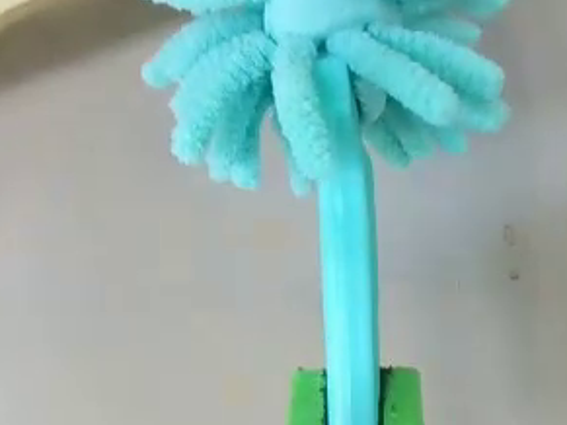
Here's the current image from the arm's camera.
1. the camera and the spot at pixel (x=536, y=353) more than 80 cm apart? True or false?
False.
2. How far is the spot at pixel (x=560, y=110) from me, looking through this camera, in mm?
344 mm.
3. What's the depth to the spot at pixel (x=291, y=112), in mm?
111 mm.
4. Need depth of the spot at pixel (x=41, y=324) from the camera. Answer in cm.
47.9 cm.
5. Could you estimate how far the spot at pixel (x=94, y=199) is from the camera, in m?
0.449 m.
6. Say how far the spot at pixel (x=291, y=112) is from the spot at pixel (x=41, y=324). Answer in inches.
16.4 in.
